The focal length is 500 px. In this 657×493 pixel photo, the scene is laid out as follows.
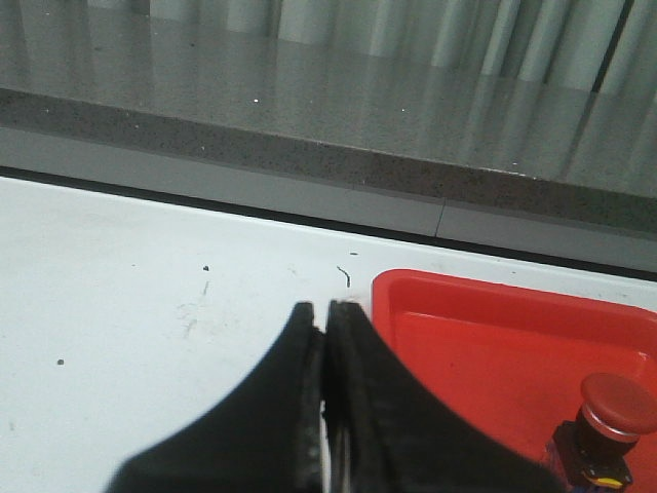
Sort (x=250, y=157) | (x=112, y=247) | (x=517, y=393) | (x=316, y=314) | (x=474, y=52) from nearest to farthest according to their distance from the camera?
1. (x=517, y=393)
2. (x=316, y=314)
3. (x=112, y=247)
4. (x=250, y=157)
5. (x=474, y=52)

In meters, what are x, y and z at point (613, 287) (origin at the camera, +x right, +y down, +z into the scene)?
(0.295, 0.066, 0.528)

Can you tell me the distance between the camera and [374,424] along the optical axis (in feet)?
0.233

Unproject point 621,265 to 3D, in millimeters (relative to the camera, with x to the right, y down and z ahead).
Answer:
(317, 45, 552)

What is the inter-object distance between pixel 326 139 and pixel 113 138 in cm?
22.0

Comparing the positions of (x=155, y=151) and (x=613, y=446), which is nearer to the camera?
(x=613, y=446)

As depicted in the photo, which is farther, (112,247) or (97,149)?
(97,149)

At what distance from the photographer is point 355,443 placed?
0.253 ft

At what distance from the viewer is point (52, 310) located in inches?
14.47

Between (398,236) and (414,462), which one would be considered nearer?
(414,462)

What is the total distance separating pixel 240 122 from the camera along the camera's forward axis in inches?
20.52

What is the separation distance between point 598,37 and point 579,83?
91 millimetres

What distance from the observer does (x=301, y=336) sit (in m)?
0.103

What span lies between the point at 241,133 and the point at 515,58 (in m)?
0.756

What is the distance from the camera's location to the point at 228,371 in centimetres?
34.0

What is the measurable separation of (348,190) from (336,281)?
0.382 ft

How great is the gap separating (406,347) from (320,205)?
20.7 centimetres

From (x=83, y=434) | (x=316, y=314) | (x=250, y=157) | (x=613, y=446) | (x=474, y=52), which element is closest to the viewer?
(x=613, y=446)

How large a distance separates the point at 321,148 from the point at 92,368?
287 millimetres

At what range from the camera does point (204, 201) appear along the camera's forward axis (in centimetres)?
55.5

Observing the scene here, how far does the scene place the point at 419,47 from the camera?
1031 mm

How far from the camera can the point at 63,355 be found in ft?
1.087

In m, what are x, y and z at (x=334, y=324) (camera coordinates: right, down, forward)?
(0.001, 0.022, 0.111)
